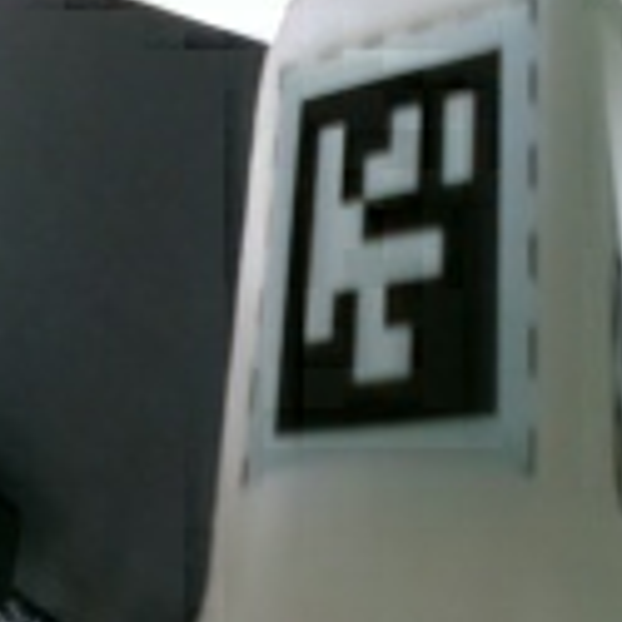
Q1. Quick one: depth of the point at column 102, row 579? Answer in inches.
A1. 16.6 inches.

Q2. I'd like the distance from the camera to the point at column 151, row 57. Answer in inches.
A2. 9.6 inches.

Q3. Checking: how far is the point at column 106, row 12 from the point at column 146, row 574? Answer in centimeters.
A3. 22.2 centimeters.

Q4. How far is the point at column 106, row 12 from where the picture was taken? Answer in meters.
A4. 0.236 meters.

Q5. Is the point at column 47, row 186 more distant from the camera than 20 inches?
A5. Nope.

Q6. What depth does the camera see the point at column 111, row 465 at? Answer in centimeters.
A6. 36.4 centimeters.

